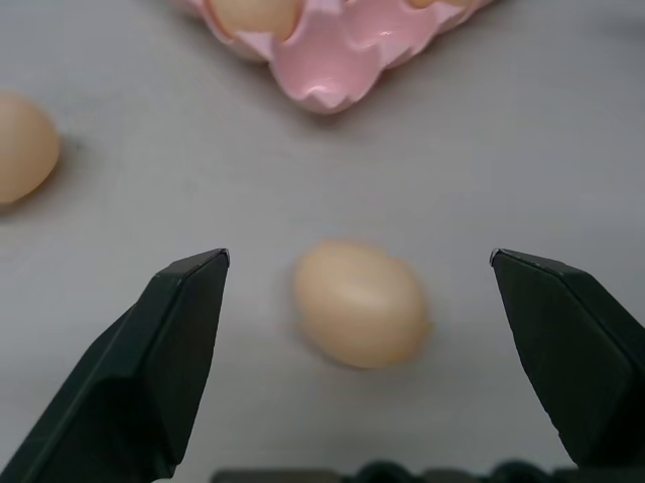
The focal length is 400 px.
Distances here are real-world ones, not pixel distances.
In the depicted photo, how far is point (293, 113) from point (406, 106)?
0.06m

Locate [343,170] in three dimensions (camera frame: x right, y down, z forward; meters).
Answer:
(0.009, -0.033, 0.177)

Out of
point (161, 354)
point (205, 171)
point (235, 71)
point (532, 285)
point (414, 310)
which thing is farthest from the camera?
point (235, 71)

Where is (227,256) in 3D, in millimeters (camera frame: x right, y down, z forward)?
(-24, 3, 101)

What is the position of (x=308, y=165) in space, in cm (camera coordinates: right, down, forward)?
(-0.6, -3.5, 17.6)

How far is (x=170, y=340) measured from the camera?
66 mm

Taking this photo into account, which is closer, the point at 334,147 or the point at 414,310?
the point at 414,310

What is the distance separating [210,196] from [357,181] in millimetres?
63

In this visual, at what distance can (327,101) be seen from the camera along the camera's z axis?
6.93 inches

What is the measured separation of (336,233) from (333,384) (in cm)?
5.9

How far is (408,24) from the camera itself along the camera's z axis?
0.21 meters

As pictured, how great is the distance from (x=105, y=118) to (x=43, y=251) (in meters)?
0.07

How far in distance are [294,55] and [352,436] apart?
0.522 feet

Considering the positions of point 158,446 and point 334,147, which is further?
point 334,147

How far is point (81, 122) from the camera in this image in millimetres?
170

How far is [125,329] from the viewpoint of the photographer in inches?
2.52

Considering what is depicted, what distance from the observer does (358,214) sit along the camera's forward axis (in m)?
0.17

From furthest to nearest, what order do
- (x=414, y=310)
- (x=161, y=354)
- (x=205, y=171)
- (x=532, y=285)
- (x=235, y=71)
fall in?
(x=235, y=71) > (x=205, y=171) > (x=414, y=310) > (x=532, y=285) > (x=161, y=354)

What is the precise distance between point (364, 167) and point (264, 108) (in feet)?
0.19

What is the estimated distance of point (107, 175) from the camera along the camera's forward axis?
0.523 feet

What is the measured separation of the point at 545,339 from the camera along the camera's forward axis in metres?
0.08

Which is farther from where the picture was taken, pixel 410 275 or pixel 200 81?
pixel 200 81

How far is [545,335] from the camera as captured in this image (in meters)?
0.08
